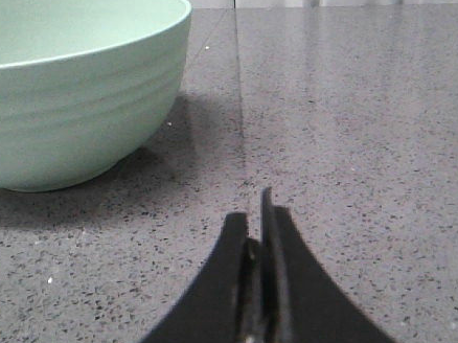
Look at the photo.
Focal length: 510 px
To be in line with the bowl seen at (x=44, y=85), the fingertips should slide 10 cm left.
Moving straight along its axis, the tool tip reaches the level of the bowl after 13 cm.
